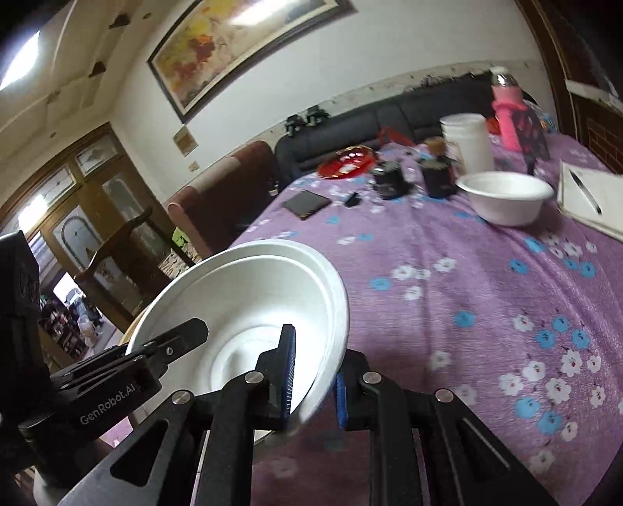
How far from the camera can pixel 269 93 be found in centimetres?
146.8

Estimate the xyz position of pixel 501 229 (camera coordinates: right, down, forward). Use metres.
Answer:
(0.236, -0.048, 0.218)

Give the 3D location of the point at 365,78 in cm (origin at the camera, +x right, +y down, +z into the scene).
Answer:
(38.2, -126.5, 117.7)

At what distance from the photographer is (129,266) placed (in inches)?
27.76

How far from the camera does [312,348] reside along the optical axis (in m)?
0.143

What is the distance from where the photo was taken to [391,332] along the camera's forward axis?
212 mm

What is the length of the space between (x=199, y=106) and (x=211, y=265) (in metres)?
2.357

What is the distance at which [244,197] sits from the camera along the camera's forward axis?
1.583 m

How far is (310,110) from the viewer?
143.2 centimetres

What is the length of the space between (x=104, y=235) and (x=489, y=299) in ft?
11.148

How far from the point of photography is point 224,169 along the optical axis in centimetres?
145.0

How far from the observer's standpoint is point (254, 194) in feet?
5.417

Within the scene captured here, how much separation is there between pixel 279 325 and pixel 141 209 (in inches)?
135.39

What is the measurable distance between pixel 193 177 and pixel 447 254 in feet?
9.290

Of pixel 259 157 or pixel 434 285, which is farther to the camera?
pixel 259 157

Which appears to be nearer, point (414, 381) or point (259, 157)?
point (414, 381)

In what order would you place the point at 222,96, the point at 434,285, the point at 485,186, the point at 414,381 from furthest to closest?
the point at 222,96, the point at 485,186, the point at 434,285, the point at 414,381
